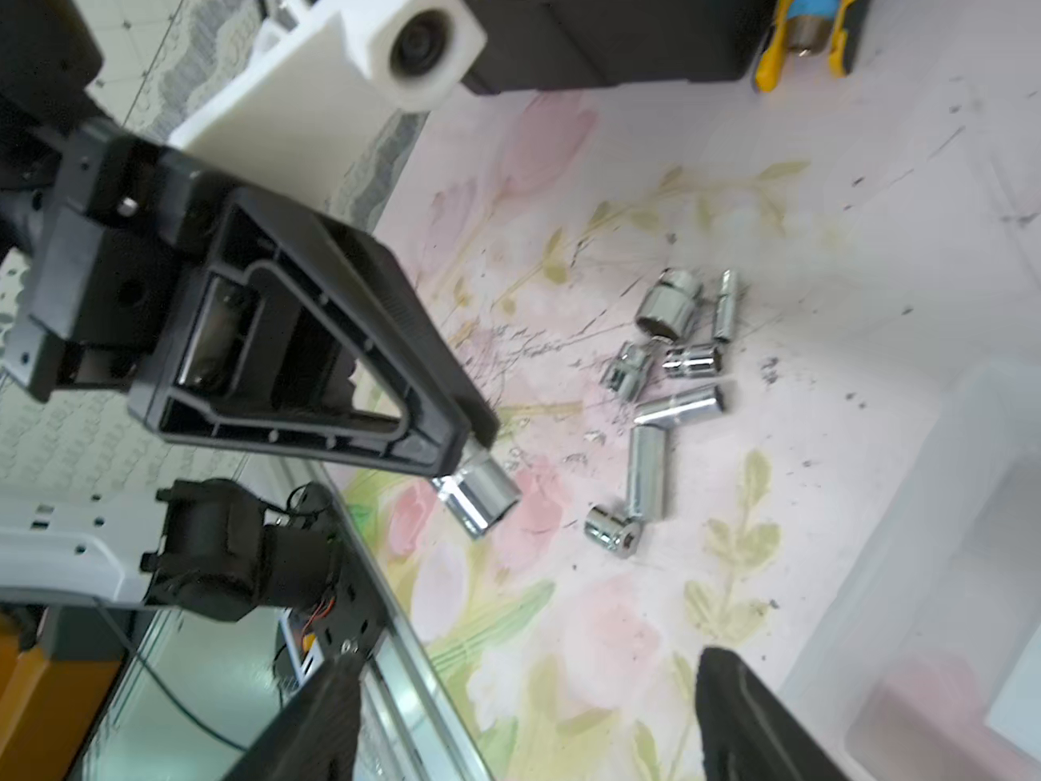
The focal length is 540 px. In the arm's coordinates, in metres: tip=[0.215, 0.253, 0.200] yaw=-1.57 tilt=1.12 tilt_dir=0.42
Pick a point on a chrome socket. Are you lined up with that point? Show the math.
Chrome socket: pixel (612, 530)
Where the gripper would land if lowered straight down: (823, 692)
Error right in the image ≈ -0.086 m
Error up in the image ≈ 0.071 m
Image right, in the arm's axes = (cos(yaw), sin(yaw)) = (cos(-1.57), sin(-1.57)) = (0.001, -1.000)
Image up, in the arm's axes = (-sin(yaw), cos(yaw)) = (1.000, 0.001)
Move = error right * image right + error up * image up = -0.086 * (0.001, -1.000) + 0.071 * (1.000, 0.001) = (0.071, 0.086) m
Target = tip + move = (0.215, 0.253) + (0.071, 0.086) = (0.286, 0.339) m
Length of the move = sqrt(0.071^2 + 0.086^2) = 0.112 m
Lined up (within 0.02 m)? 0.112 >= 0.02, so no
